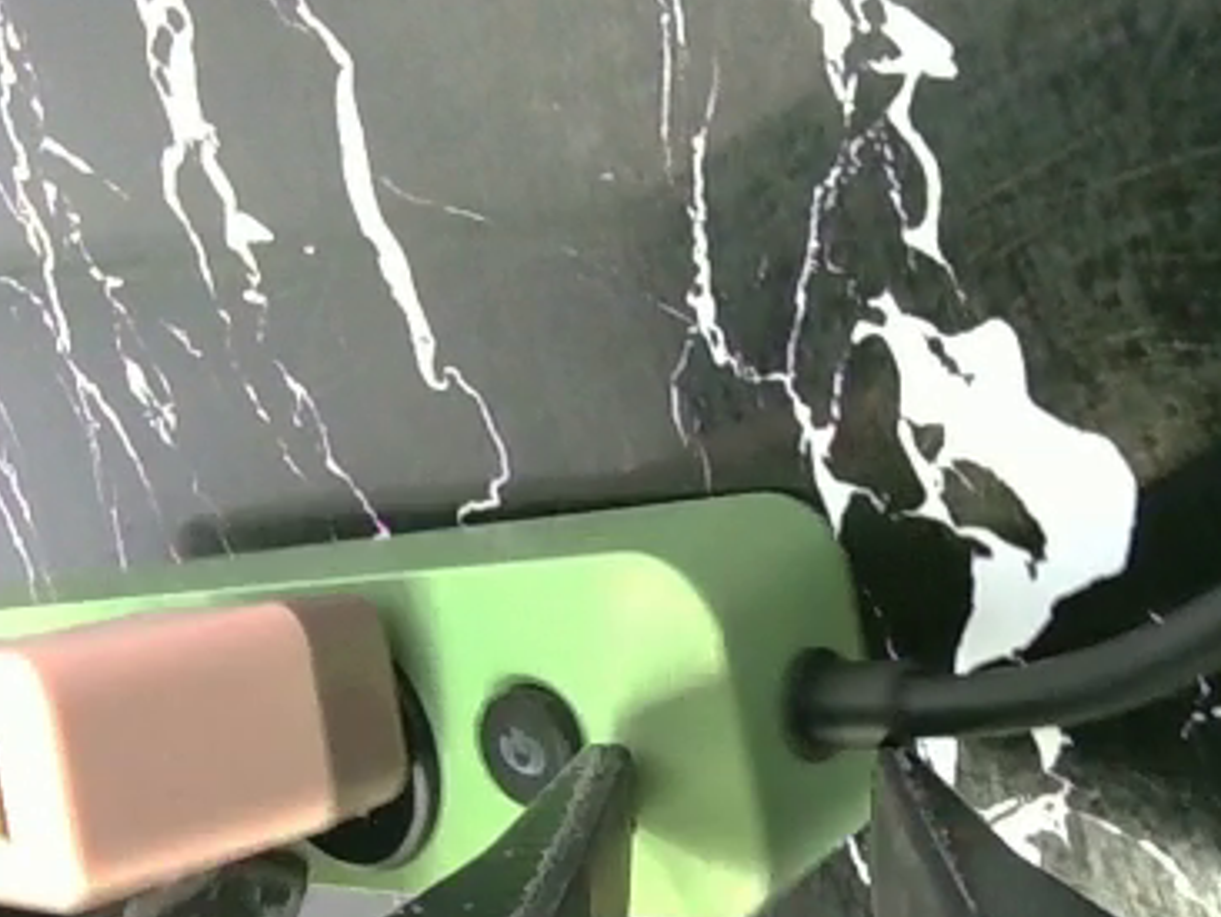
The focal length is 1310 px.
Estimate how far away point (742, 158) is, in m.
0.153
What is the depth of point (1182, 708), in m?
0.138
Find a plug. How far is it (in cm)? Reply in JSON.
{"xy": [71, 768], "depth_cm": 12.6}
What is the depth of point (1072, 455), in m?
0.137
